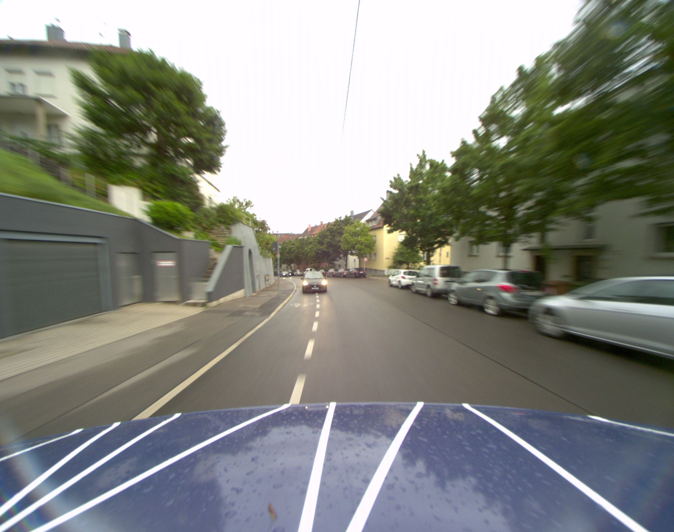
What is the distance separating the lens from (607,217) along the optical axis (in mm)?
11080

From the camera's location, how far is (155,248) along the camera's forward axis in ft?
31.8

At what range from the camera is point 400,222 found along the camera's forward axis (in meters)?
22.0

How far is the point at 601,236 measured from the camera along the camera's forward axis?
11320 millimetres

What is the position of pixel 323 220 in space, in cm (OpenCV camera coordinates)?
(-422, -1339, 7775)

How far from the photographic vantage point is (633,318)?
4.22 metres

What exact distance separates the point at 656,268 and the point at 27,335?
759 inches

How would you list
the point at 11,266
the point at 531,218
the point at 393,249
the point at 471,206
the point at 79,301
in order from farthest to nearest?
the point at 393,249 → the point at 471,206 → the point at 531,218 → the point at 79,301 → the point at 11,266

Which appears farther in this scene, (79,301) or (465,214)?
(465,214)

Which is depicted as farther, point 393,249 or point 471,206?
point 393,249

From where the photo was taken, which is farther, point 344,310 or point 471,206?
point 471,206

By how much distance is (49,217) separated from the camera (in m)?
6.66

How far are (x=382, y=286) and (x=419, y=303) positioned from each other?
10.4 meters

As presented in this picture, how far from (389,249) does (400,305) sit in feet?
93.9

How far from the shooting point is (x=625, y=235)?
10.4 metres

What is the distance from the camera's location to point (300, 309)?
11.1 meters

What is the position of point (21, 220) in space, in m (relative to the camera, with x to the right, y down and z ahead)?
(-7.45, -1.06, 6.01)

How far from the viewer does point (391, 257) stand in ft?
128

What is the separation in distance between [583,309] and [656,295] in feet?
3.47

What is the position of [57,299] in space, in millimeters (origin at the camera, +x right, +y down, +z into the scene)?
(-7581, 922, 6868)

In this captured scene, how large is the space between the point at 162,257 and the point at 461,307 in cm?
1227

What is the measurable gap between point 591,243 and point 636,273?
89.6 inches

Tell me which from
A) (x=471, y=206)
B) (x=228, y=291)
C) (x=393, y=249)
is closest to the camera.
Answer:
(x=228, y=291)
